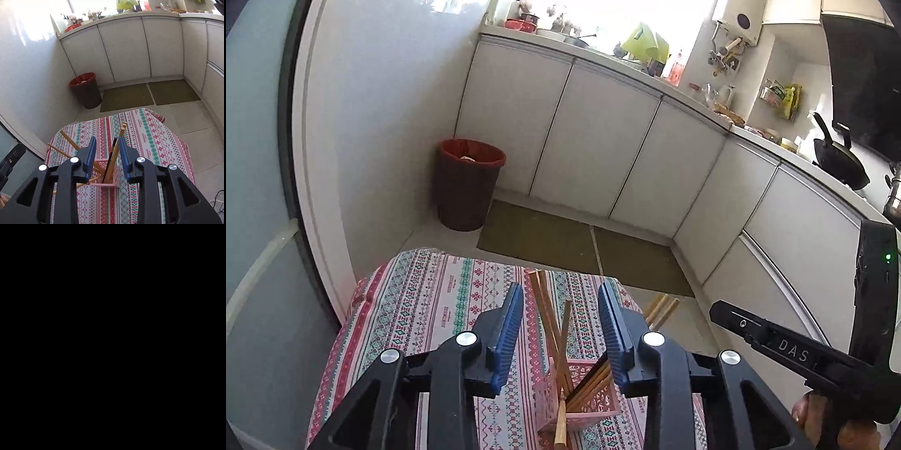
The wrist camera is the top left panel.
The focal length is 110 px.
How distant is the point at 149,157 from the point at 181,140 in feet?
1.366

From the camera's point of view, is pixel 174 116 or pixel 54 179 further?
pixel 174 116

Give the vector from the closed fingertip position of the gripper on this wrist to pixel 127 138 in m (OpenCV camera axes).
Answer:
(0.065, 0.067, 0.278)

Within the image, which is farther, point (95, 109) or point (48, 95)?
point (95, 109)

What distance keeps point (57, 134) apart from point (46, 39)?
780 millimetres

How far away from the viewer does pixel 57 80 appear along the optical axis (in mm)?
777

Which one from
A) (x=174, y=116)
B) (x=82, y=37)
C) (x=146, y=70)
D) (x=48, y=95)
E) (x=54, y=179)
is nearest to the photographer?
(x=54, y=179)

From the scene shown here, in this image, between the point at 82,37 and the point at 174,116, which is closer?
the point at 174,116

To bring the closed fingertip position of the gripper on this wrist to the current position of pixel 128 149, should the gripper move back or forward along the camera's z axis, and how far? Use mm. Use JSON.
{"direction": "back", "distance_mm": 33}

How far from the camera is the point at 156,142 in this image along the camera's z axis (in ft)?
1.198

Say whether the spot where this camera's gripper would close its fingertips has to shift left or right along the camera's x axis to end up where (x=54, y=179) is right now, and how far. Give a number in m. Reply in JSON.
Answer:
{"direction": "left", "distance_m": 0.040}

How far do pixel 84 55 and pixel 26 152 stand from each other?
0.954 m

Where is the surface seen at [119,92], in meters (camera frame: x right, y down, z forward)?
(0.079, -0.206, 1.130)

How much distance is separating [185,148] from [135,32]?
945 mm

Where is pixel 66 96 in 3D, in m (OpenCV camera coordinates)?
(-0.412, -0.143, 0.884)

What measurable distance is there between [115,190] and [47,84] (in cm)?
77.1

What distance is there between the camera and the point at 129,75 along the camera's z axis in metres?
1.071

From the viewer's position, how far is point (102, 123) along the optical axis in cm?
48.5

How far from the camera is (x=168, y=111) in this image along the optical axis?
2.553 ft

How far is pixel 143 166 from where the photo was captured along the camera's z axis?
0.230 feet

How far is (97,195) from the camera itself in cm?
26.9

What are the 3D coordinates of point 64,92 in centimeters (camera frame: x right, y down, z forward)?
(-41.9, -17.5, 87.4)

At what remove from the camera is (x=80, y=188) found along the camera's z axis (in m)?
0.294

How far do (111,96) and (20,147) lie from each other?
103.4cm

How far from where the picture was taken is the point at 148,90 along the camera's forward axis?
1.040 meters

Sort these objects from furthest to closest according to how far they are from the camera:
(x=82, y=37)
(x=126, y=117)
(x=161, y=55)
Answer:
1. (x=161, y=55)
2. (x=82, y=37)
3. (x=126, y=117)

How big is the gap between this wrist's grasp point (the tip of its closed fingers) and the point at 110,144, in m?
0.292
